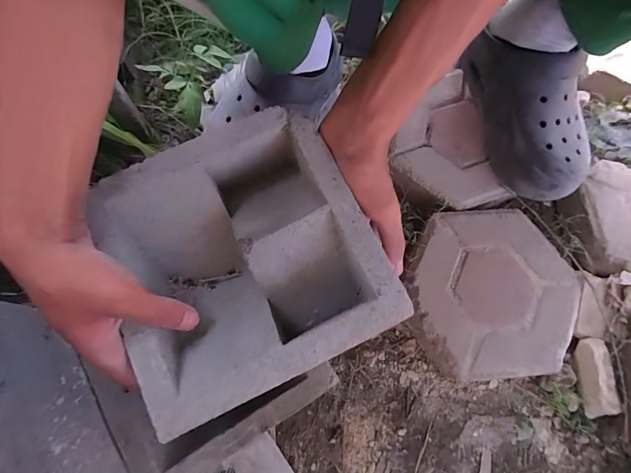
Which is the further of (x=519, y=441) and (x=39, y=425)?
(x=519, y=441)

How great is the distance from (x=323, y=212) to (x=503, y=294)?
27.4 cm

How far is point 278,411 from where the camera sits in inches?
13.37

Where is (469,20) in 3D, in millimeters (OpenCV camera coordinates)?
(107, -151, 252)

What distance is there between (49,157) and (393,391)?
41.7cm

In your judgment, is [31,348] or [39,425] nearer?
[39,425]

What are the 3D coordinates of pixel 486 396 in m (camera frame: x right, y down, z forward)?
(0.208, 0.196, 0.441)

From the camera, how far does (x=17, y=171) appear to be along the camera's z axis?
225mm

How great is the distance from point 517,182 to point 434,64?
246 mm

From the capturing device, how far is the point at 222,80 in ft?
1.64

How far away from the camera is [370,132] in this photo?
277mm

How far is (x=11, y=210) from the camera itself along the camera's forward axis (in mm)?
221

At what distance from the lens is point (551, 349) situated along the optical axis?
40.3 cm

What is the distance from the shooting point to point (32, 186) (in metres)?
0.23

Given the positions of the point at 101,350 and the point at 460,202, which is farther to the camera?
the point at 460,202

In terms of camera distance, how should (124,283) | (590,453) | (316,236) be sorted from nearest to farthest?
(124,283)
(316,236)
(590,453)

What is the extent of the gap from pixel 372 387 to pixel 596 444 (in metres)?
0.26

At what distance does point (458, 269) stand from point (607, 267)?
0.19 metres

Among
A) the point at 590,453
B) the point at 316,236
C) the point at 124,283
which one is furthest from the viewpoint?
the point at 590,453

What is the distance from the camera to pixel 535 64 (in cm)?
41.7

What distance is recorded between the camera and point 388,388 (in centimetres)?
44.6

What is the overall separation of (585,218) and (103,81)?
0.54 m

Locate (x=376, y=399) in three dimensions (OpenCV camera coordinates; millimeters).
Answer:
(75, 199, 442)
